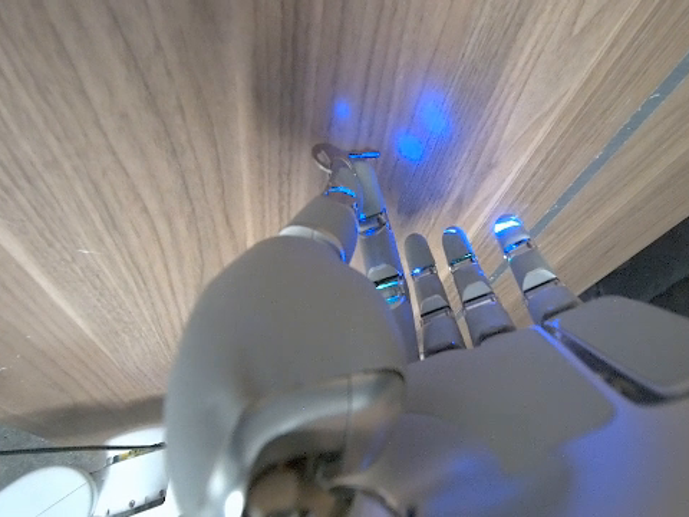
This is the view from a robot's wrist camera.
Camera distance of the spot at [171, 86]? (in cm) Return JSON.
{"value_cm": 12.9}

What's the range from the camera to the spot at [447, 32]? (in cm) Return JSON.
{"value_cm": 13.4}

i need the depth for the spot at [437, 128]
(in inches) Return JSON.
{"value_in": 6.7}

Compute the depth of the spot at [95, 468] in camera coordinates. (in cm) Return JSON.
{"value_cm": 31.4}

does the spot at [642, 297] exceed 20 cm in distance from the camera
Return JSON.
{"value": true}

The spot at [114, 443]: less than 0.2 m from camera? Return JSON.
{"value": false}

